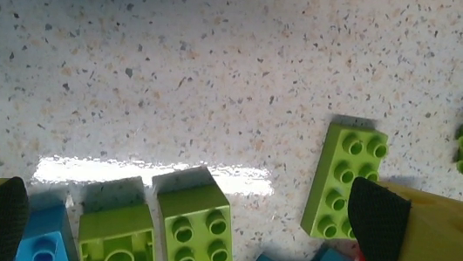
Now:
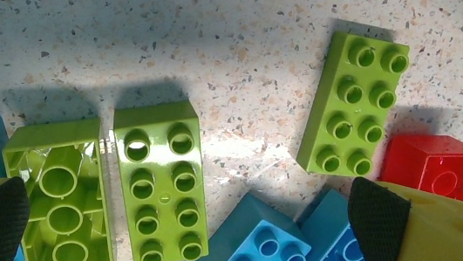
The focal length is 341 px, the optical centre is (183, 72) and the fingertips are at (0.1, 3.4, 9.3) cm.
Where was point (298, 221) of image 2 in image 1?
out of view
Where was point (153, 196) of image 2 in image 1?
out of view
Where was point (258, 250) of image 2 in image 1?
out of view
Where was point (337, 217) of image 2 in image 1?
out of view
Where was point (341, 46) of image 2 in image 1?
[336, 138]
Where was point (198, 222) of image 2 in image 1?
out of view
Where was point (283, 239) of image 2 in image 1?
out of view
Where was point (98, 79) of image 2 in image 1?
[146, 171]
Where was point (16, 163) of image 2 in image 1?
[87, 250]
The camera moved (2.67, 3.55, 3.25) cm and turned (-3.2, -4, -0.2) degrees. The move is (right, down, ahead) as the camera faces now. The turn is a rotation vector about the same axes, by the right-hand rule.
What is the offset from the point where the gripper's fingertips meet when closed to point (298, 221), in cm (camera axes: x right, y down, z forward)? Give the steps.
Match in image 1: out of view, so can't triangulate
Depth ≈ 17.0 cm
Right of the camera = (x - centre x) × depth / focal length = (298 - 183) × 17.0 / 341 = 5.7 cm
Down from the camera = (y - centre y) × depth / focal length = (221 - 72) × 17.0 / 341 = 7.4 cm
Offset = (right, down, depth) - fingertips = (5.7, 7.4, 17.0) - (0.1, 3.4, 9.3) = (5.6, 4.0, 7.7) cm
If I closed now, would that point be between the fingertips? no
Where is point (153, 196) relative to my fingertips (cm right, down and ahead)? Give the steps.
Match in image 1: out of view, so can't triangulate
Depth ≈ 13.1 cm
Right of the camera = (x - centre x) × depth / focal length = (153 - 183) × 13.1 / 341 = -1.2 cm
Down from the camera = (y - centre y) × depth / focal length = (196 - 72) × 13.1 / 341 = 4.8 cm
Offset = (right, down, depth) - fingertips = (-1.2, 4.8, 13.1) - (0.1, 3.4, 9.3) = (-1.3, 1.4, 3.8) cm
If I closed now, would that point be between the fingertips? no
